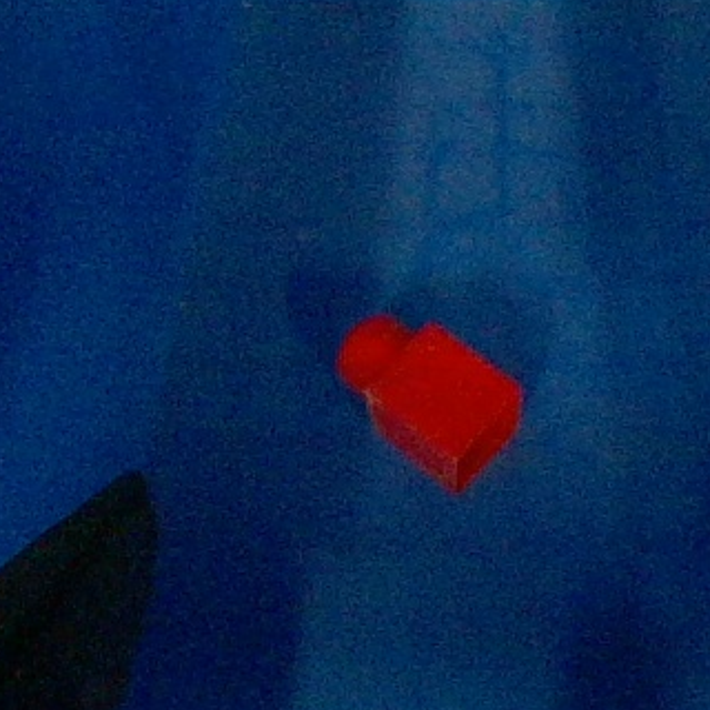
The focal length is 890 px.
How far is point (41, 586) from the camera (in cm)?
7.8
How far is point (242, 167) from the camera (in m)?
0.360
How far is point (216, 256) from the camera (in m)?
0.338
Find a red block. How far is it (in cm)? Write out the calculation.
Position in the image: (435, 396)
Edge pixels: (388, 364), (503, 451)
Size in pixels = sqrt((503 - 388)**2 + (451 - 364)**2) = 144 px
Real size ~ 4.6 cm
Depth = focal length * real size / size in pixels = 890 * 4.6 / 144 = 28.4 cm
